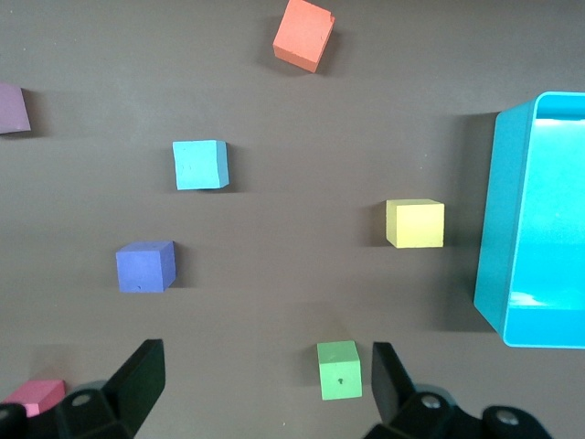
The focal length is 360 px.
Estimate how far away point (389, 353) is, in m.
0.135
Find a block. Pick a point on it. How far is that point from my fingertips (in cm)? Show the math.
Where the fingertips would meet: pixel (271, 349), depth ≈ 16.4 cm
Block: pixel (305, 27), depth ≈ 43.1 cm
Forward = object depth - fingertip depth = 43.1 - 16.4 = 26.7 cm
Right of the fingertips ≈ 2.4 cm
Down from the fingertips ≈ -29.6 cm
Distance = √(forward² + right² + down²) = √(26.7² + 2.4² + (-29.6)²) = 39.9 cm
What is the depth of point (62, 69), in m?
0.498
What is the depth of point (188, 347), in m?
0.573
